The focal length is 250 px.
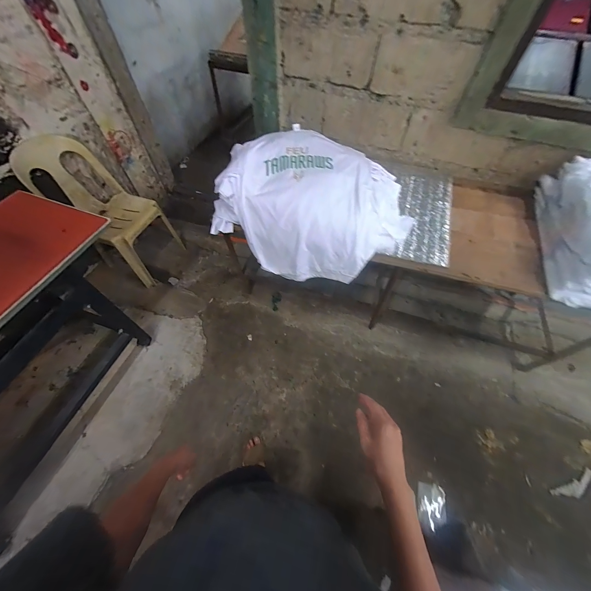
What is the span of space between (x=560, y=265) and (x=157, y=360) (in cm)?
180.3

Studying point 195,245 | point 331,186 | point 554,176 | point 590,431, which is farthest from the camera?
point 195,245

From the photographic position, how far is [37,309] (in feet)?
3.783

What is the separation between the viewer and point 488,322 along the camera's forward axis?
1.456 metres

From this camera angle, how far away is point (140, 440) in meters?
1.207

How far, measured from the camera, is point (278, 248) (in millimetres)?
1051

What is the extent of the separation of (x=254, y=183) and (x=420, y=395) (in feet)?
4.102

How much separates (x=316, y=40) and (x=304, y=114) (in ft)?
0.860

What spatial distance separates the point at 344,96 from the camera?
113.2 centimetres

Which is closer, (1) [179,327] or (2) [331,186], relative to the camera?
(2) [331,186]

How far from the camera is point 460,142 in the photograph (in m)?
1.102

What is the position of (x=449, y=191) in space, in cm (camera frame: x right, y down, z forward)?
(69.3, -46.8, 112.9)

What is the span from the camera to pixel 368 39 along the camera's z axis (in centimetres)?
97.0

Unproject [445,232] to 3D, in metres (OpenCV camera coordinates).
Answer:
(0.592, -0.251, 0.997)

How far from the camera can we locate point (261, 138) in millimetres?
1020

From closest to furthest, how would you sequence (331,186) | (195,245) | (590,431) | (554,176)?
(331,186), (554,176), (590,431), (195,245)

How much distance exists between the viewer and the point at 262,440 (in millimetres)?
1216

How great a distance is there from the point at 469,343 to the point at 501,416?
35.8 cm

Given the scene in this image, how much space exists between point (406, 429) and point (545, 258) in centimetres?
91.8

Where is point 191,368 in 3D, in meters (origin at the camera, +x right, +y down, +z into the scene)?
(-0.580, 0.404, 1.400)

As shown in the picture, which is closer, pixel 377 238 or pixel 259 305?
pixel 377 238

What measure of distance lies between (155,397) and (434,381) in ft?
4.794
